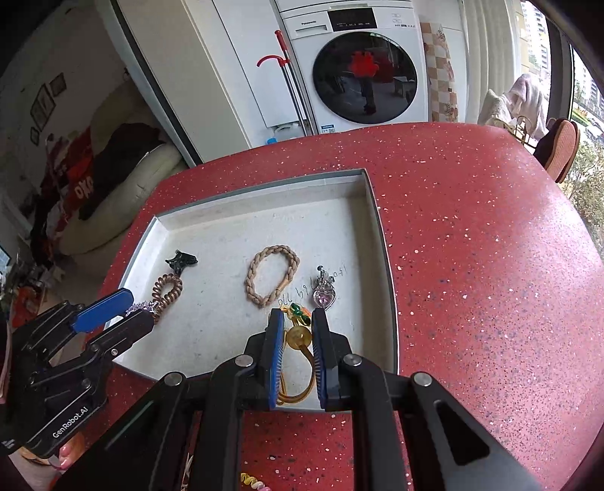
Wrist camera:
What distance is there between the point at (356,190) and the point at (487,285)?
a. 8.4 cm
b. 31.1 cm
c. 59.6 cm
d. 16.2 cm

d.

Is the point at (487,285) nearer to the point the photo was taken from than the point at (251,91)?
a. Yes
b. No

a.

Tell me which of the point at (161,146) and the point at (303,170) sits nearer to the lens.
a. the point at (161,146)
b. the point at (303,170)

b.

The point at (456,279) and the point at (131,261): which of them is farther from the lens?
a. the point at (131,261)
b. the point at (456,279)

a.

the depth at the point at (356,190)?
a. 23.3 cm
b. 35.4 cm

a.

